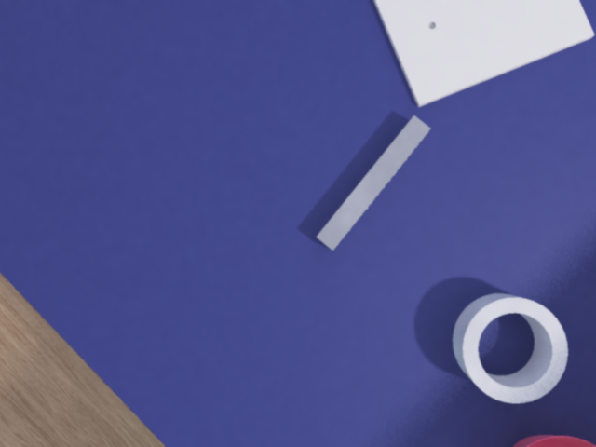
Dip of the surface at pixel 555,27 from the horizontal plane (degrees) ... 0 degrees
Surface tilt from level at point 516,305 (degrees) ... 0 degrees
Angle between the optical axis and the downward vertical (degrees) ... 7 degrees
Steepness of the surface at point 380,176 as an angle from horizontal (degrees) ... 0 degrees
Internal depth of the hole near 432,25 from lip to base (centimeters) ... 0.6 centimeters
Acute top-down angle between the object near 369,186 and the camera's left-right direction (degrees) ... 51 degrees
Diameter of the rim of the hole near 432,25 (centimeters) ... 0.9 centimeters
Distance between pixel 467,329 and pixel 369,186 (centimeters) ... 18.1 centimeters
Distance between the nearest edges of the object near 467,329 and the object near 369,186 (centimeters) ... 15.6 centimeters
